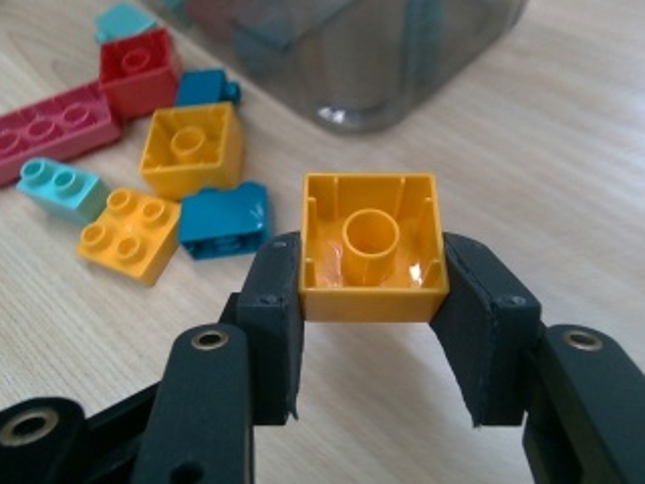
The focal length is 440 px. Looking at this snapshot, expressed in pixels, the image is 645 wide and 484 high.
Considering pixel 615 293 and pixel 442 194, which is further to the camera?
pixel 442 194

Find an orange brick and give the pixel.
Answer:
(371, 247)

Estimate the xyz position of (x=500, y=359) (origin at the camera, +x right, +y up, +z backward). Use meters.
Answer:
(0.030, -0.020, -0.072)

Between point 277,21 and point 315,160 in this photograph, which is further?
point 315,160

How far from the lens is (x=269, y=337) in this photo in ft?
0.24

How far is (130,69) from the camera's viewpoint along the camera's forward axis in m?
0.19

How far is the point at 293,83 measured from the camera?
6.60 inches

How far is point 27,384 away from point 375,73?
0.525 feet

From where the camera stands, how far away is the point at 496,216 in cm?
15.7

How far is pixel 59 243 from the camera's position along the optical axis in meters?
0.18

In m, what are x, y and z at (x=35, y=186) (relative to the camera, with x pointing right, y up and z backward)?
(-0.109, 0.021, -0.168)

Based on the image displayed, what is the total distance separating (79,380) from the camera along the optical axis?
0.486ft

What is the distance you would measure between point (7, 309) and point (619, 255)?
220 millimetres

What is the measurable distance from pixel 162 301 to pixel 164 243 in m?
0.02

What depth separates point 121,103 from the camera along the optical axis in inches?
7.70

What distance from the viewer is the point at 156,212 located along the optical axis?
0.545ft

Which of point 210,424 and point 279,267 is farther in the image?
point 279,267
